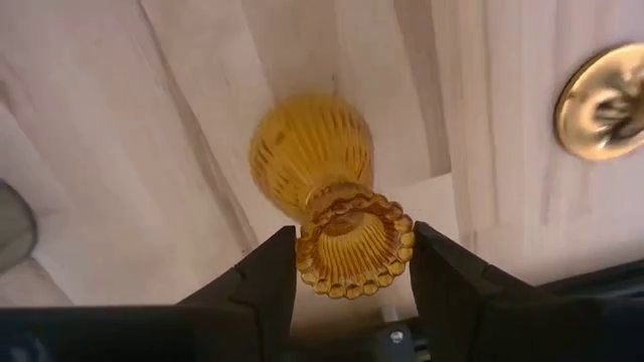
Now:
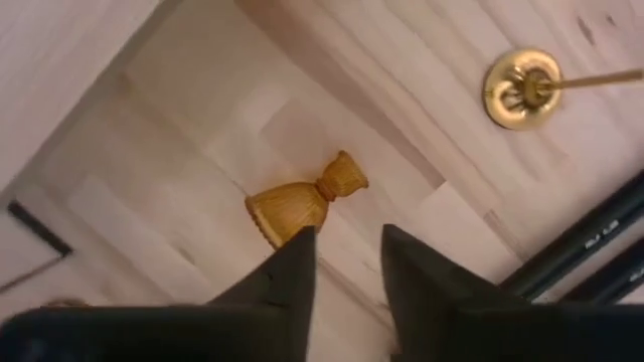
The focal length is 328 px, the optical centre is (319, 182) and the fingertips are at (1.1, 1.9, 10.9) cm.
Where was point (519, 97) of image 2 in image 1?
[623, 113]
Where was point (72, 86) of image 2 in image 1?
out of view
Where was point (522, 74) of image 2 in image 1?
[638, 87]
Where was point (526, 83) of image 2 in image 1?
[640, 102]
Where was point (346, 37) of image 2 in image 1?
out of view
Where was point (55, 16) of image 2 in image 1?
out of view
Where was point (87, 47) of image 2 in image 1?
out of view
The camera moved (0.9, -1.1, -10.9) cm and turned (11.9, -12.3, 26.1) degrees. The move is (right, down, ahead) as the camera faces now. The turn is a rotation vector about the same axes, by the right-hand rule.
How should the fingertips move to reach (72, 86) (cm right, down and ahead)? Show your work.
Same point in image 1: out of view, so can't triangulate
Depth ≈ 14.5 cm
Right of the camera = (x − centre x) × depth ÷ focal length = (72 − 319) × 14.5 ÷ 328 = -10.9 cm
Down from the camera = (y − centre y) × depth ÷ focal length = (86 − 182) × 14.5 ÷ 328 = -4.2 cm
Offset = (right, down, depth) − fingertips = (-10.9, -4.2, 14.5) − (1.1, 1.9, 10.9) = (-12.0, -6.1, 3.6) cm
Would the fingertips close on that exact spot? no
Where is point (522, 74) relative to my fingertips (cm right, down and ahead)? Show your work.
Same point in image 1: (638, 87)
Lens distortion: small
Corrected for the turn = (638, 87) rotated by (-11.9, 12.3, -26.1) degrees = (688, -23)
Parallax in x = 688 − 522 = 166 px
Pixels from centre = 688 − 319 = 369 px
Depth = (focal length × move right − pixels from centre × move ahead) ÷ parallax = (328 × 0.9 − 369 × (-10.9)) ÷ 166 = (295.2 − (-4022.1)) ÷ 166 = 4317.3 ÷ 166 = 26.0 cm
Right of the camera ≈ 16.4 cm
Down from the camera ≈ -8.7 cm
Offset = (right, down, depth) − fingertips = (16.4, -8.7, 26.0) − (1.1, 1.9, 10.9) = (15.3, -10.6, 15.1) cm
Would the fingertips close on that exact spot? no
